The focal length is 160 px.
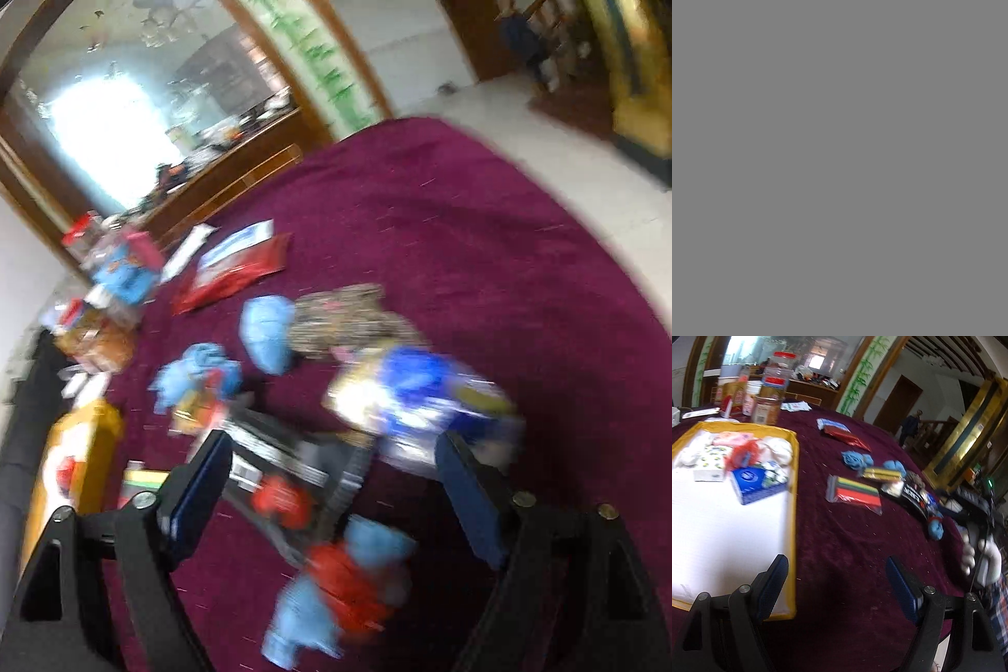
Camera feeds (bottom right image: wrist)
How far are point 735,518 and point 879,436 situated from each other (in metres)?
0.697

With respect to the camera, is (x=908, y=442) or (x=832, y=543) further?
(x=908, y=442)

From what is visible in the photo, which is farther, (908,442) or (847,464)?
(908,442)

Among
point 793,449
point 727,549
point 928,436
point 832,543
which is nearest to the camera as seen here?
point 727,549

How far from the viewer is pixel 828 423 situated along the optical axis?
0.489 m

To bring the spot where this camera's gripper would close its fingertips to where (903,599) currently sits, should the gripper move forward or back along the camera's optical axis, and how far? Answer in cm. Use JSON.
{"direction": "back", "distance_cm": 5.3}

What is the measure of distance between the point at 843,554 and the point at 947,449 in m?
2.358

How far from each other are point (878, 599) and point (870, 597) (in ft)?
0.039

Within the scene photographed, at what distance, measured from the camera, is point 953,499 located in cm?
26.7

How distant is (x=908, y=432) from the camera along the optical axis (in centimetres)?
282.9

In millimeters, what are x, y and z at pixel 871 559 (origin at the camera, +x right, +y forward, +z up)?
(43, 204, -76)

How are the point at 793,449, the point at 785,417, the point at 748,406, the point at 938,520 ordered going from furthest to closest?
the point at 785,417 → the point at 748,406 → the point at 938,520 → the point at 793,449

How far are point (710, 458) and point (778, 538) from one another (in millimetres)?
166

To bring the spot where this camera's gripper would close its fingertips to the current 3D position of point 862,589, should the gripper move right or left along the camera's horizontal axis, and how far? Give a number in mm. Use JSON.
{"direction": "right", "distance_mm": 30}

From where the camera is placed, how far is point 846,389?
3.756 feet

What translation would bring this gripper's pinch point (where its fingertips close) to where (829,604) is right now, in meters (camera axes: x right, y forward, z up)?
(-0.008, 0.013, -0.061)

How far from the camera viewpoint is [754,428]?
26.1 cm

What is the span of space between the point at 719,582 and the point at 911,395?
5.475 metres

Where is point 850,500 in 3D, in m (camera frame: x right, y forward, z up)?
(0.017, 0.256, 0.006)

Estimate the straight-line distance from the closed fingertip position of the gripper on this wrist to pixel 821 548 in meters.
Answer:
0.063

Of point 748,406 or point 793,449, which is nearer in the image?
point 793,449

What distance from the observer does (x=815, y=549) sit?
182 millimetres

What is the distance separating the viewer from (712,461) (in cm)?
17.0

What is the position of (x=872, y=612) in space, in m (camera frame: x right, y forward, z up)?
(0.038, 0.150, -0.124)

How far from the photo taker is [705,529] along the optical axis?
0.433 feet

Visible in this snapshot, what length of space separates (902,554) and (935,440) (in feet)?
12.440

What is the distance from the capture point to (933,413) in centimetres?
390.4
